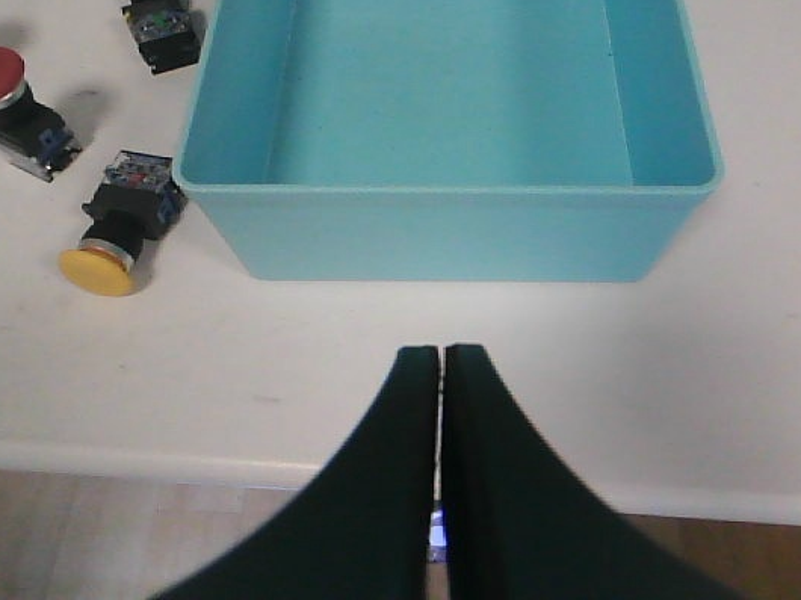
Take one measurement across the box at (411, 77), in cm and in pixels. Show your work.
Real size ≈ 23.6 cm
Endpoints: (200, 77), (698, 77)
Size in pixels = 698 - 200 = 498 px
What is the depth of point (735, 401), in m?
0.372
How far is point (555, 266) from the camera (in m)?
0.385
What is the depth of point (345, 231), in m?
0.353
